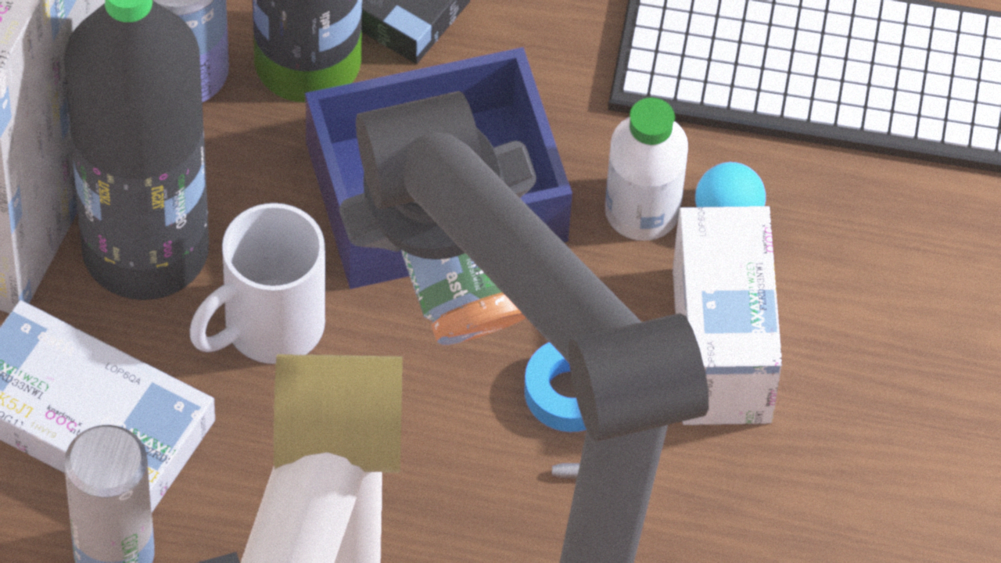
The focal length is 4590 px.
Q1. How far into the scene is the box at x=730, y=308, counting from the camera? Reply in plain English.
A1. The camera depth at the box at x=730, y=308 is 3.07 m.

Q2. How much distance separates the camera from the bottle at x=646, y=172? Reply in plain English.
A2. Seen from the camera, the bottle at x=646, y=172 lies at a depth of 3.12 m.

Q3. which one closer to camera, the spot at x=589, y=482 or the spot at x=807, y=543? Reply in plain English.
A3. Between the spot at x=589, y=482 and the spot at x=807, y=543, the one closer to the camera is the spot at x=589, y=482.

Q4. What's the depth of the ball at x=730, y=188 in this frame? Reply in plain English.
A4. The distance from the camera to the ball at x=730, y=188 comes out to 3.16 m.

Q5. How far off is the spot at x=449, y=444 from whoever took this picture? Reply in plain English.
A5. The spot at x=449, y=444 appears at a camera distance of 3.10 m.

